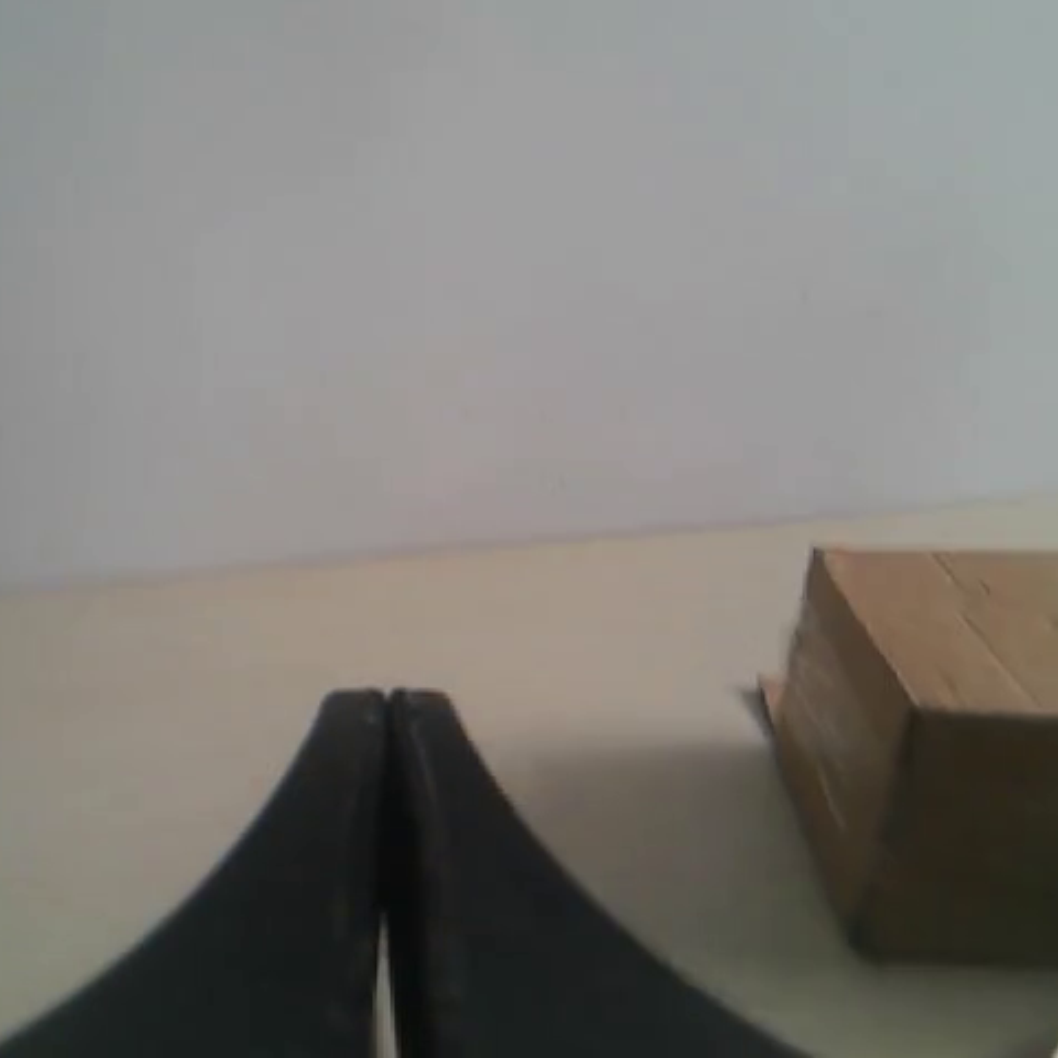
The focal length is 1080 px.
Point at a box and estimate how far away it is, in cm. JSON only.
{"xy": [953, 752], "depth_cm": 34.9}
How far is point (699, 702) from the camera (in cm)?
55.2
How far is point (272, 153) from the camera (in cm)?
62.7
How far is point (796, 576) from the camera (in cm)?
68.4
